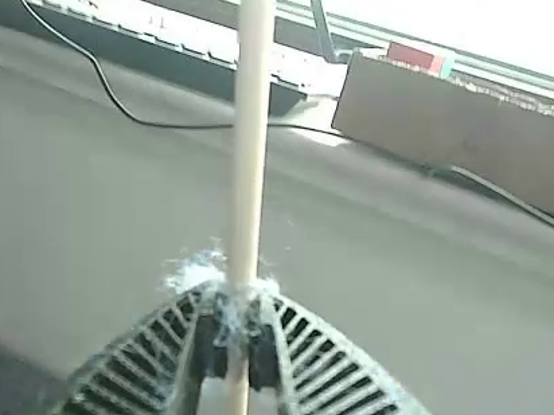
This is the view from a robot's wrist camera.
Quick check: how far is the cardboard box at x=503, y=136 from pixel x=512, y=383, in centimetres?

15.7 cm

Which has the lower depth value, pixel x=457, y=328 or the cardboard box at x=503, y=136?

the cardboard box at x=503, y=136

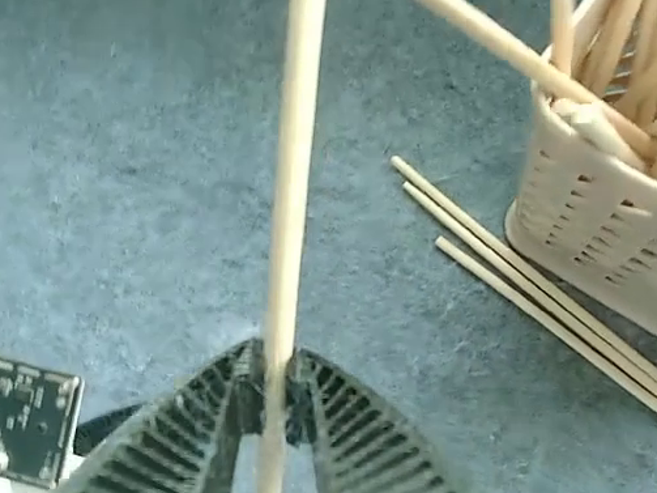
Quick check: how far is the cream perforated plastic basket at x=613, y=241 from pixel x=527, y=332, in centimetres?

9.5 cm

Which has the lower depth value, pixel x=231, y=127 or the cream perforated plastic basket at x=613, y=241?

the cream perforated plastic basket at x=613, y=241

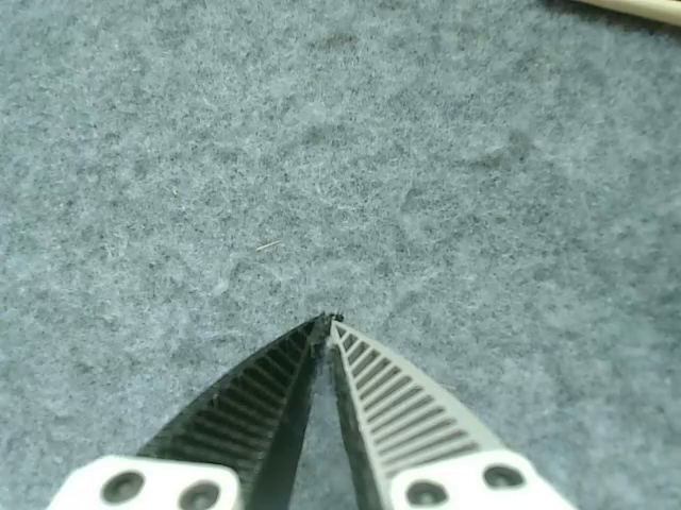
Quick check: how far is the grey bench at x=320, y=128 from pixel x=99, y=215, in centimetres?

7.7 cm

